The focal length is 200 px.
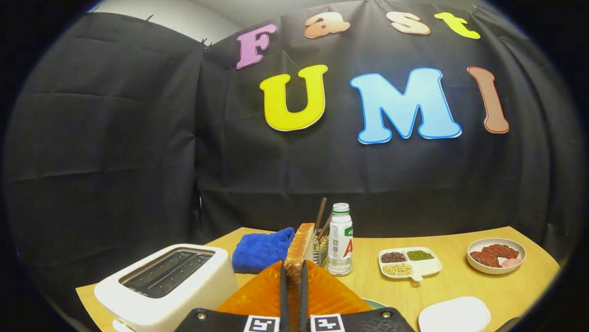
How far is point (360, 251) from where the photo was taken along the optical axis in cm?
52.8

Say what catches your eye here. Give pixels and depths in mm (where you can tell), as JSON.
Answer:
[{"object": "white toaster", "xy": [167, 283], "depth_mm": 159}, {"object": "blue cloth", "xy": [262, 250], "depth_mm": 471}, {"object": "wooden table", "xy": [448, 286]}, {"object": "orange mat", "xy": [265, 294]}, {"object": "white bottle", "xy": [341, 248], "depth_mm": 406}, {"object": "white tray", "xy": [452, 321]}]

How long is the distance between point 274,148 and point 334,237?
48.0 centimetres

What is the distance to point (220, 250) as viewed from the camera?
266mm

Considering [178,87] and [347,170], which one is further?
[178,87]

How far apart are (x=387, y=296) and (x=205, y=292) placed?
348mm

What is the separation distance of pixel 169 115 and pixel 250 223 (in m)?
0.723

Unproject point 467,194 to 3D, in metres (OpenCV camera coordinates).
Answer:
(0.576, 0.091, 0.474)

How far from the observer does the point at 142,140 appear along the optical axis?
2.288ft

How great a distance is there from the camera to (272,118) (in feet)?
2.596

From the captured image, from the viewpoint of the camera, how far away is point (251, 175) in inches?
32.56

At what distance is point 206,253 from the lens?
0.259 metres

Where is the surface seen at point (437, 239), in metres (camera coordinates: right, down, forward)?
(0.482, 0.267, 0.505)

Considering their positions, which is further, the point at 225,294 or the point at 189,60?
the point at 189,60

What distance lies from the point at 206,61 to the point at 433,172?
1312mm

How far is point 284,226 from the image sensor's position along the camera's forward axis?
0.766 meters

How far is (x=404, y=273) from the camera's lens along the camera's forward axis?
1.149 feet

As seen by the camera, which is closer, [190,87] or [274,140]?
[274,140]
